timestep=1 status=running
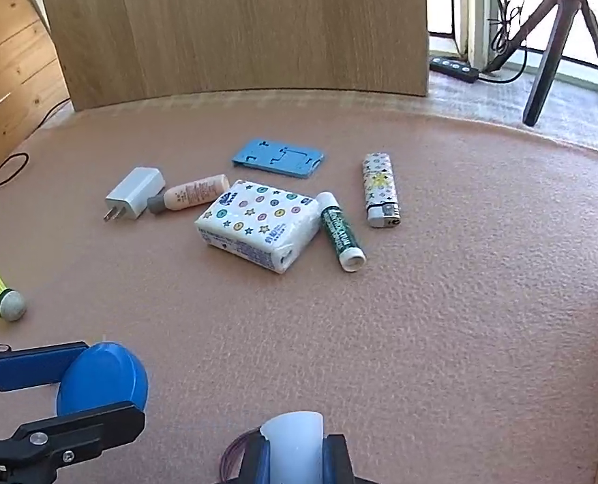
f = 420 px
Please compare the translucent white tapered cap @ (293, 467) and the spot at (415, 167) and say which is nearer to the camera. The translucent white tapered cap @ (293, 467).
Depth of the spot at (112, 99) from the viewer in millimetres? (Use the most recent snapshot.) 588 mm.
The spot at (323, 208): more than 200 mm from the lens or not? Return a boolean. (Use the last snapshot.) True
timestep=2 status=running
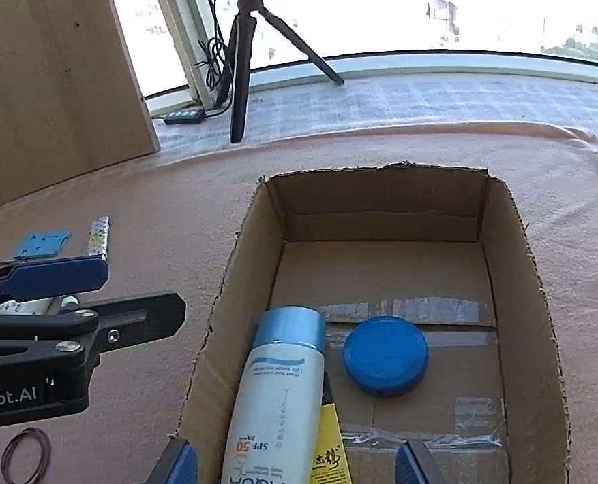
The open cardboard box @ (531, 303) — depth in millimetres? 197 mm.
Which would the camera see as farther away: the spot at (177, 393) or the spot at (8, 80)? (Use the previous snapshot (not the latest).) The spot at (8, 80).
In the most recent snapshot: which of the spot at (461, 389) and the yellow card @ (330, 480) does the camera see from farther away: The spot at (461, 389).
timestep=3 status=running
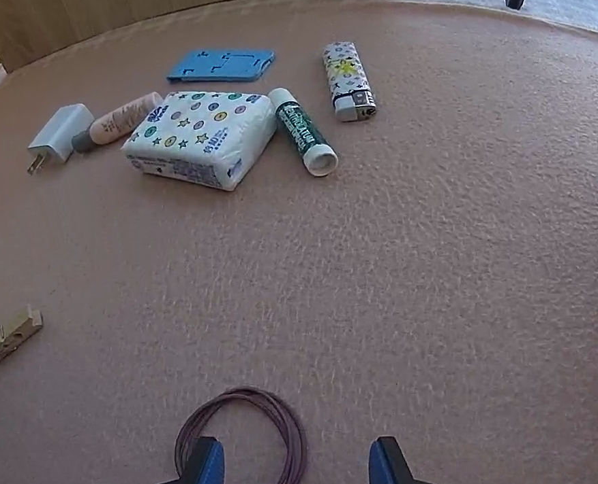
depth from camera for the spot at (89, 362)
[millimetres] 181 mm.
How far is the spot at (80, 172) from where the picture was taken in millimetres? 270 mm.
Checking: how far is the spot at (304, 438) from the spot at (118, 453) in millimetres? 83 mm.
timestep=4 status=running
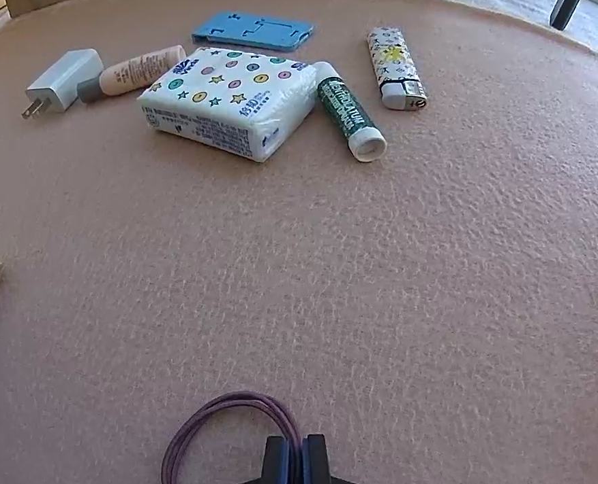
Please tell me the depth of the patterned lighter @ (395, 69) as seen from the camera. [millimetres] 216 mm.
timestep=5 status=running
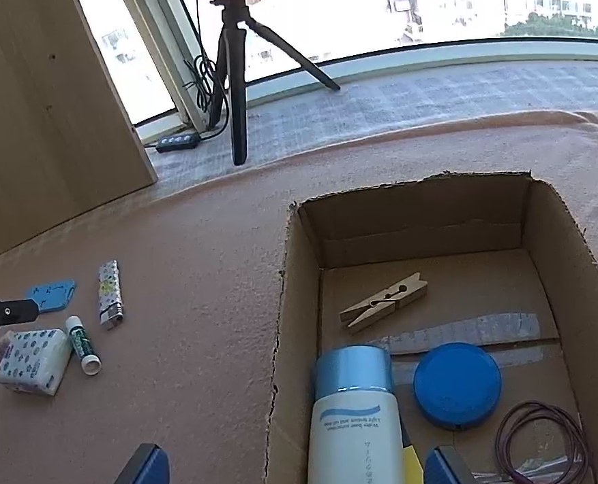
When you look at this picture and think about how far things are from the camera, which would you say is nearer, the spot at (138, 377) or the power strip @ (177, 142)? The spot at (138, 377).
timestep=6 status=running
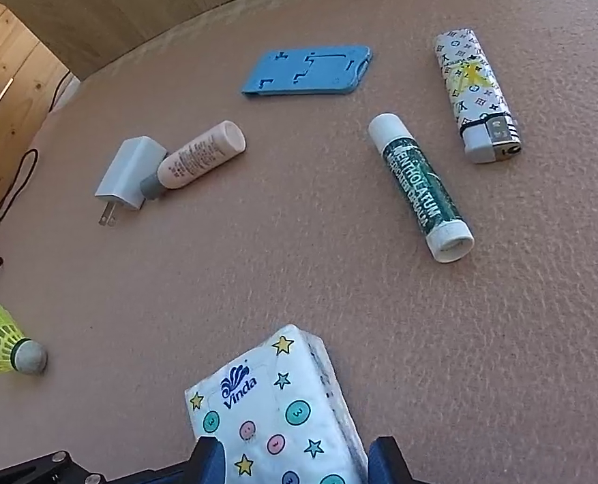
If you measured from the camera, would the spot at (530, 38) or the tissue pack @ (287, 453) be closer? The tissue pack @ (287, 453).
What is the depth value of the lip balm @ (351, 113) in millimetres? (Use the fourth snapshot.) 188 mm.
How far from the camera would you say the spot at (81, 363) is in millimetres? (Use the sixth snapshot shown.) 235 mm.
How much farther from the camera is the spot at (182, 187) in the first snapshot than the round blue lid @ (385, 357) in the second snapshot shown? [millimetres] 114 mm.
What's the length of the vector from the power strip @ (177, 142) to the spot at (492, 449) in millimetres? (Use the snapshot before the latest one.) 509 mm.
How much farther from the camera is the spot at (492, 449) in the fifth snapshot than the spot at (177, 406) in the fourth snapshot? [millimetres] 50 mm.
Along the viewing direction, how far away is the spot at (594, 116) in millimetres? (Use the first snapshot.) 394 mm.
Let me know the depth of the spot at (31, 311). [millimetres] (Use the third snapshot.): 197 mm.
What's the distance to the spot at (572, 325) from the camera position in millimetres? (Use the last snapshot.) 112 mm.
